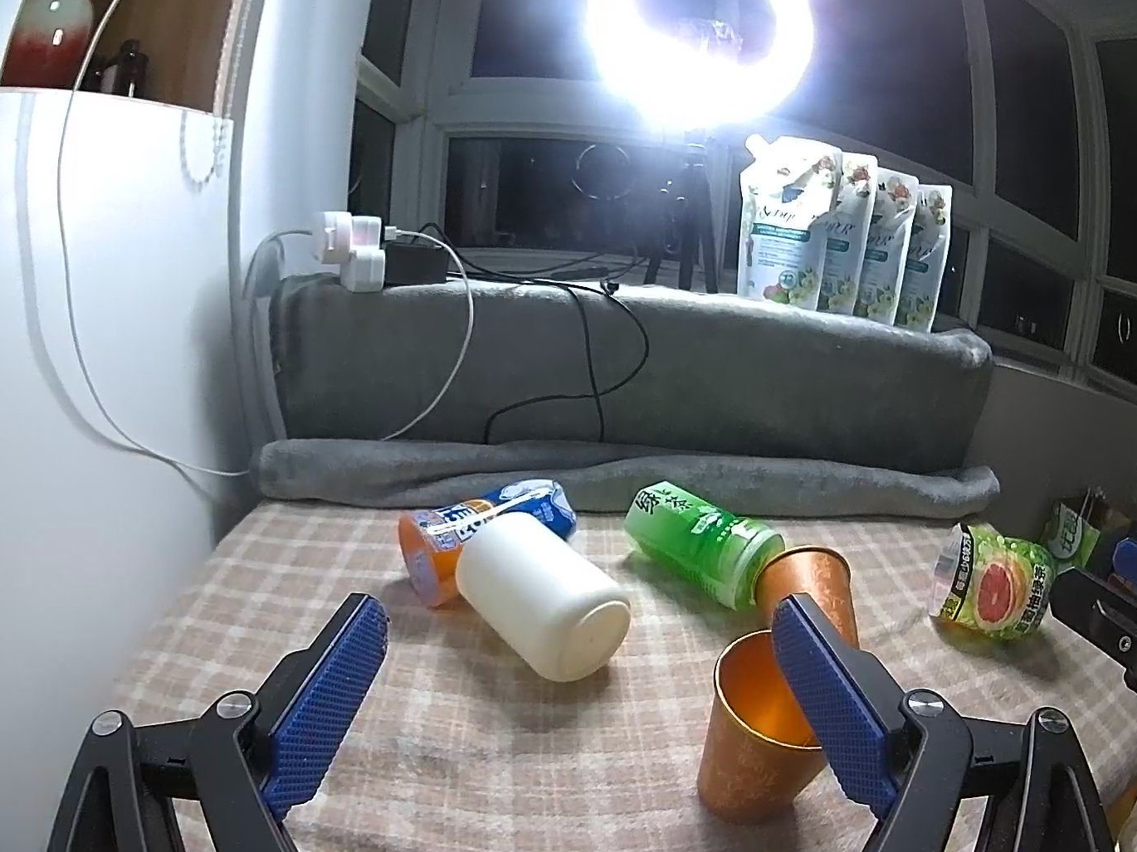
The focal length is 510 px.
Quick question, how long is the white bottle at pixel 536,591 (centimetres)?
11.0 centimetres
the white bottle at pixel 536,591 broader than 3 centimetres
Yes
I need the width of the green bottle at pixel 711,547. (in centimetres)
5.6 centimetres
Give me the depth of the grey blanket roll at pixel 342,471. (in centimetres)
43.3 centimetres
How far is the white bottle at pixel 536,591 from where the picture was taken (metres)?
0.271 metres
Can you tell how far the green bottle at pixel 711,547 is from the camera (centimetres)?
34.2 centimetres
